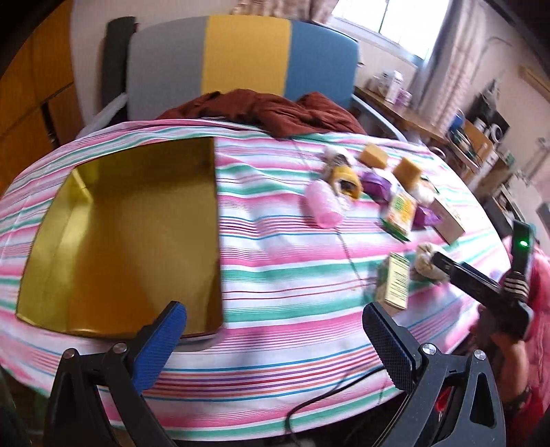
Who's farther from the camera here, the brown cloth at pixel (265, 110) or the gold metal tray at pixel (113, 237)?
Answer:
The brown cloth, by depth.
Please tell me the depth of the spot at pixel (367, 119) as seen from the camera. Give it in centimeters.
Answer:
Its depth is about 120.8 centimeters.
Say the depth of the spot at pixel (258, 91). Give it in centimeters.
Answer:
Looks like 79.3 centimeters.
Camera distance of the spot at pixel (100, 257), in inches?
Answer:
The spot at pixel (100, 257) sits about 8.1 inches away.
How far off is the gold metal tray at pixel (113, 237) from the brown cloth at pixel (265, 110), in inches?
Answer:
Around 14.8 inches, point to point.
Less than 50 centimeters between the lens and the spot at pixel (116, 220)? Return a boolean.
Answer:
True
